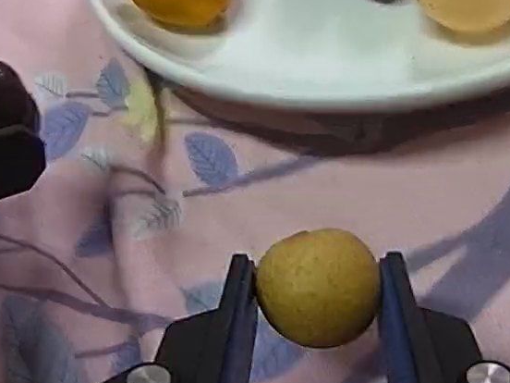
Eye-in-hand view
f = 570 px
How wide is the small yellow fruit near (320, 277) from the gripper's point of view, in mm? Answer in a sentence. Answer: The real width of the small yellow fruit near (320, 277) is roughly 25 mm.
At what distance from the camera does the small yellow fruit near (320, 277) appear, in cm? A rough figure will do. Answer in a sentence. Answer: The estimated depth of the small yellow fruit near (320, 277) from the camera is 10 cm.
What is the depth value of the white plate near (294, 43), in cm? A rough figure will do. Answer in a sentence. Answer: Measured from the camera, the white plate near (294, 43) is 20 cm away.
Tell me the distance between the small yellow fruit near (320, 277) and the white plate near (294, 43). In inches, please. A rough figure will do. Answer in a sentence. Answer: The vector from the small yellow fruit near (320, 277) to the white plate near (294, 43) has a length of 5 in.
